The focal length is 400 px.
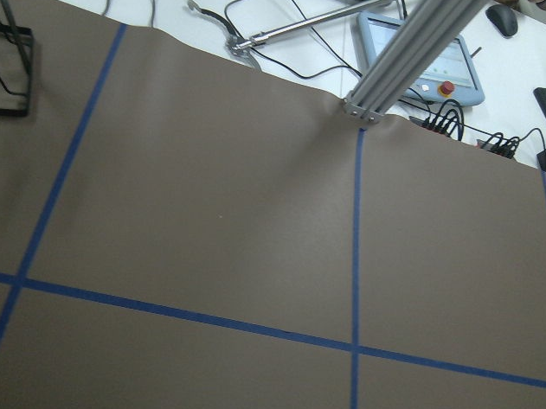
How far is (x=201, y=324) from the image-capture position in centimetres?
47.5

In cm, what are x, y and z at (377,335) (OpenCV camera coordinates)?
(13.6, 17.0, 52.2)

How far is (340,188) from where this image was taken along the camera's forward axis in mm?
605

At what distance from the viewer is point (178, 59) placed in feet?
2.081

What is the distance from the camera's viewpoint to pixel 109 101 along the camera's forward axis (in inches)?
22.52

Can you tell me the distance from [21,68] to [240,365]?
19.63 inches

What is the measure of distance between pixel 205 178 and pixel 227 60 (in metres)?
0.222

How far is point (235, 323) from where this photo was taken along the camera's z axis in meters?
0.485

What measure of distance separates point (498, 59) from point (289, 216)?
0.796 meters

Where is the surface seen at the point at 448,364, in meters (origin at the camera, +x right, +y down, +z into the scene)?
(0.231, 0.211, 0.528)

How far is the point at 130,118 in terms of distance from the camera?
1.867 feet

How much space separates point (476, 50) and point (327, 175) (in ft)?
2.181

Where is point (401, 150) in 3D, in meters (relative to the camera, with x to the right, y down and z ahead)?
(0.214, -0.090, 0.667)

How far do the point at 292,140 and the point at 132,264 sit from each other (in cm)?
29.5

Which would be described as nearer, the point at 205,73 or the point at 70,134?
the point at 70,134

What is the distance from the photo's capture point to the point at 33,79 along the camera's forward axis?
1.822 ft

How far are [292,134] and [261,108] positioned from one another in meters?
0.065

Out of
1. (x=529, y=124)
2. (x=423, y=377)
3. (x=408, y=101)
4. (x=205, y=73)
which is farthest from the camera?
(x=529, y=124)

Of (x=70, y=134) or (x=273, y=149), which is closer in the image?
(x=70, y=134)

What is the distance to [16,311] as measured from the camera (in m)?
0.435

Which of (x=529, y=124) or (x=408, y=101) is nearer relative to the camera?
(x=408, y=101)

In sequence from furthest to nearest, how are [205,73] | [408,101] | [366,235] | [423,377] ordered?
[408,101] → [205,73] → [366,235] → [423,377]

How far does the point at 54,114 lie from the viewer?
541 millimetres
